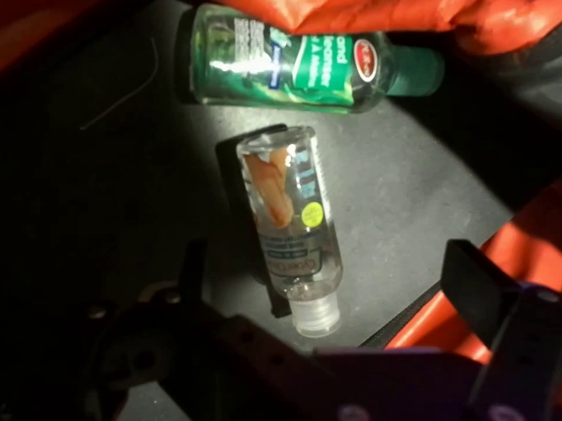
**Question:** Set the gripper width for the white cap at 315,313: how wide is it?
**Answer:** about 2.2 cm

**Question:** Can you tell how far the green label at 320,69 is from the camera?
**Answer:** about 17.6 cm

**Question:** Length of the straight line joining the white cap at 315,313 and the green label at 320,69?
**Answer:** about 10.9 cm

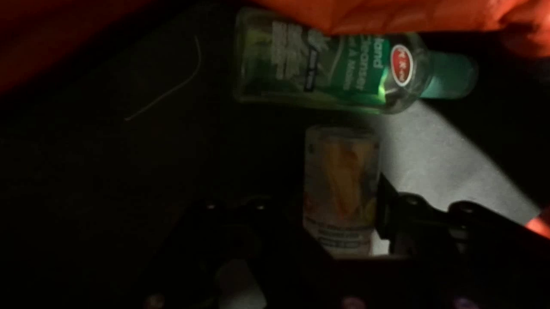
**Question:** Can you tell how far the printed label at 401,57 is from the camera?
**Answer:** about 13.7 cm

**Question:** Length of the straight line joining the printed label at 401,57 and the green hand-cleanser bottle at 365,72?
**Answer:** about 1.8 cm

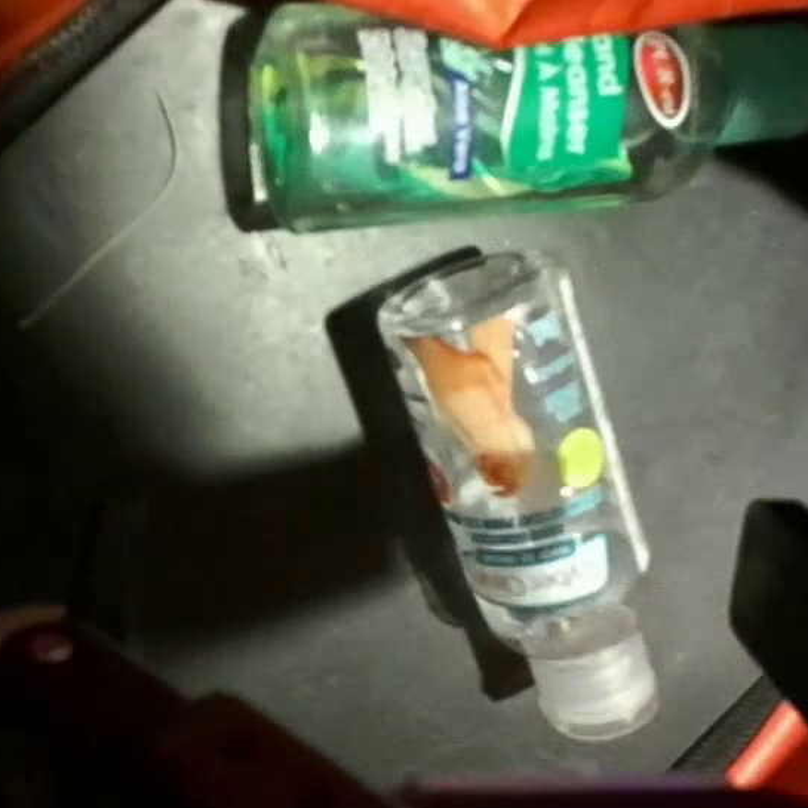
**Question:** Can you tell how far the green plastic bottle at 412,125 is from the camera?
**Answer:** about 18.2 cm

**Question:** Length of the straight line joining the white cap at 584,651 and the green plastic bottle at 412,125?
**Answer:** about 10.7 cm

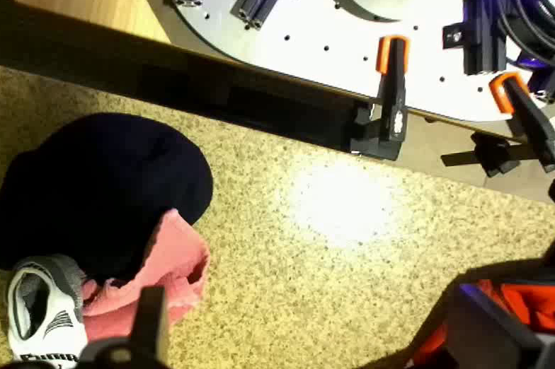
**Question:** Can you tell how far the pink cloth at 173,269 is from the camera?
**Answer:** about 49.0 cm

**Question:** Length of the straight line joining the dark cloth at 117,170 and the pink cloth at 173,269?
**Answer:** about 11.1 cm

